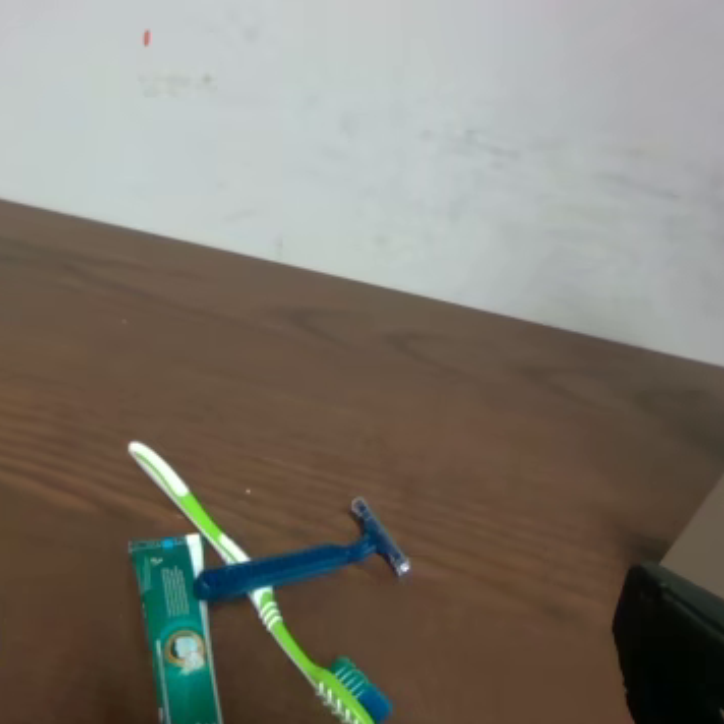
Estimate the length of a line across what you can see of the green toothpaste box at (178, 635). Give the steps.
Physical size ≈ 2.3 cm
Edge pixels: (147, 639), (208, 633)
Apparent size = √((208 − 147)² + (639 − 633)²) = 61 px
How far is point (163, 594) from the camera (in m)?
0.272
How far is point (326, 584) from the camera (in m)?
0.312
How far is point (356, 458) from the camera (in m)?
0.398
